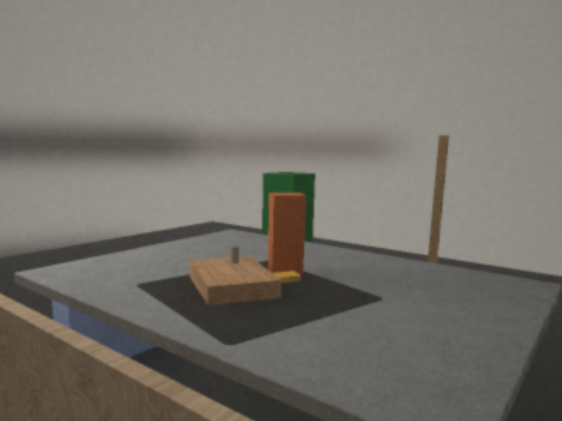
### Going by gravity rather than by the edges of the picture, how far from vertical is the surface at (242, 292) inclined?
0 degrees

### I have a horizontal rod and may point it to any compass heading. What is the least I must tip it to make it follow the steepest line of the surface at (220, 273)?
0 degrees

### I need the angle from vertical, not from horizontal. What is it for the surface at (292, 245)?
0 degrees

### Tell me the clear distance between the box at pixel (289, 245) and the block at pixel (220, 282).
4 centimeters

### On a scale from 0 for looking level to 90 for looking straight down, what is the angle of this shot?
8 degrees

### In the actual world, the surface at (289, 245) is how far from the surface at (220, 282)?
25 centimeters

